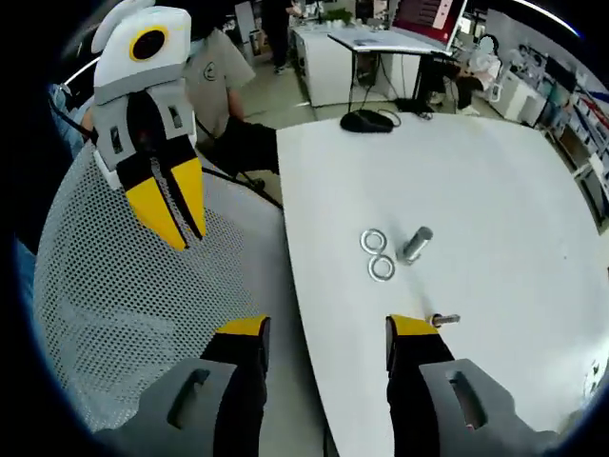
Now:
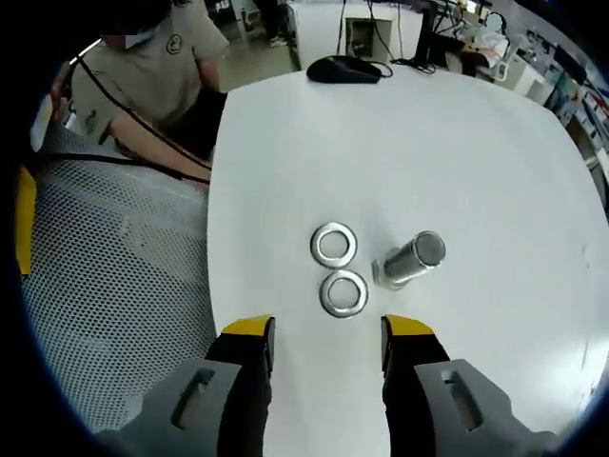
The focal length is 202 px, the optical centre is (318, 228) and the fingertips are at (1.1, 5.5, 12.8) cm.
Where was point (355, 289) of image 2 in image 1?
[387, 265]
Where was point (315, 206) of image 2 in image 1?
[357, 216]
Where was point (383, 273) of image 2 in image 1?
[403, 255]
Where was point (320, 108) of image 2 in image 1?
[354, 153]
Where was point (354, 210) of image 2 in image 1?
[383, 222]
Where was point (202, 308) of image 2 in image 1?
[276, 288]
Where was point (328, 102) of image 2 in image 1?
[359, 149]
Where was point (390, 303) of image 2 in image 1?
[407, 273]
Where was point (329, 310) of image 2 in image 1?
[373, 277]
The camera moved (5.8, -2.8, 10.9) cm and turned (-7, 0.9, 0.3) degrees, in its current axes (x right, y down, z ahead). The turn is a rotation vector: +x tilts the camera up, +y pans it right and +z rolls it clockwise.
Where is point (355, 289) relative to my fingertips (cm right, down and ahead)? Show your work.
Same point in image 1: (387, 265)
Lens distortion: small
Without the rotation = (387, 265) rotated by (7, -0.9, -0.3) degrees = (383, 239)
Parallax in y = 239 − 289 = -50 px
Pixels from centre = 239 − 228 = 11 px
Depth = (focal length × move down − pixels from centre × move ahead) ÷ parallax = (202 × (-2.8) − 11 × 10.9) ÷ (-50) = (-565.6 − 119.9) ÷ (-50) = -685.5 ÷ (-50) = 13.7 cm
Right of the camera ≈ 2.6 cm
Down from the camera ≈ 4.4 cm
Offset = (right, down, depth) − fingertips = (2.6, 4.4, 13.7) − (1.1, 5.5, 12.8) = (1.5, -1.1, 0.9) cm
Is that point where the fingertips would close? maybe
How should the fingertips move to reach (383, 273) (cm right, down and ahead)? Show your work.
Same point in image 1: (403, 255)
Lens distortion: small
Without the rotation = (403, 255) rotated by (7, -0.9, -0.3) degrees = (399, 230)
Parallax in y = 230 − 273 = -43 px
Pixels from centre = 230 − 228 = 2 px
Depth = (focal length × move down − pixels from centre × move ahead) ÷ parallax = (202 × (-2.8) − 2 × 10.9) ÷ (-43) = (-565.6 − 21.8) ÷ (-43) = -587.4 ÷ (-43) = 13.7 cm
Right of the camera ≈ 4.7 cm
Down from the camera ≈ 3.3 cm
Offset = (right, down, depth) − fingertips = (4.7, 3.3, 13.7) − (1.1, 5.5, 12.8) = (3.6, -2.2, 0.9) cm
Is that point where the fingertips would close? no
